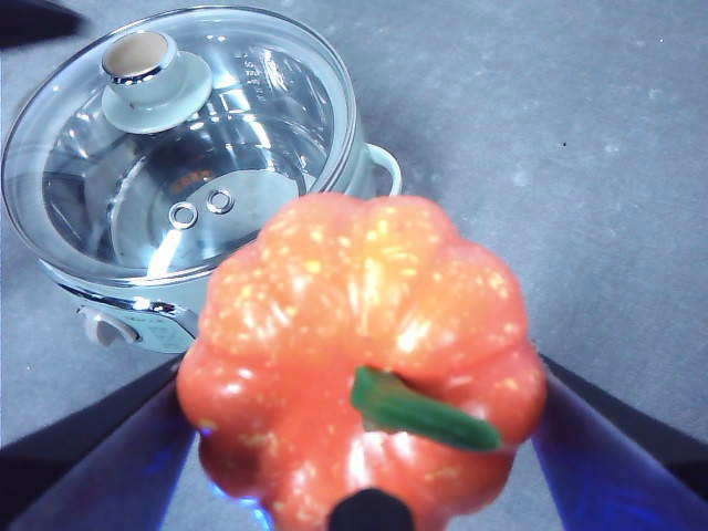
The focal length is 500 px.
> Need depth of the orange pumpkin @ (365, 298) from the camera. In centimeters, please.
around 9.5 cm
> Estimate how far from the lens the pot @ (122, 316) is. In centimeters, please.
around 31.2 cm
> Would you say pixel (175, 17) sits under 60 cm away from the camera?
yes
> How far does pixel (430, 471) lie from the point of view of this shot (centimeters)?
around 8.8 cm
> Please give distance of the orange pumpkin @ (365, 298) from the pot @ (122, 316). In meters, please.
around 0.265 m
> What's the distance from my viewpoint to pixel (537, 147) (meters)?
around 0.469 m
